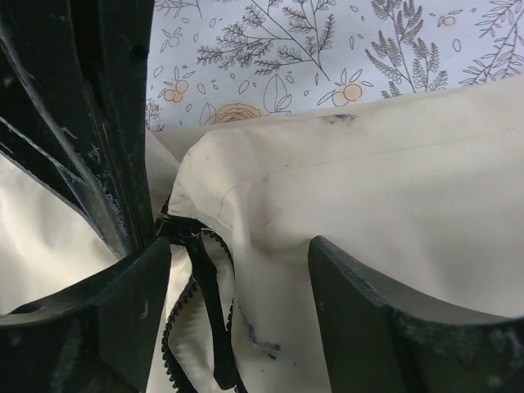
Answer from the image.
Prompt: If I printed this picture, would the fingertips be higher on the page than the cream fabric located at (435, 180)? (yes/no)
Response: No.

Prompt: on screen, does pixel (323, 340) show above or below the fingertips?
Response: Below.

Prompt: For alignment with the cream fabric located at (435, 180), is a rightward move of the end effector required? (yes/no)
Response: Yes.

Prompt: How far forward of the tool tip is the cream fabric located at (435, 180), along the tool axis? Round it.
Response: About 3 cm.

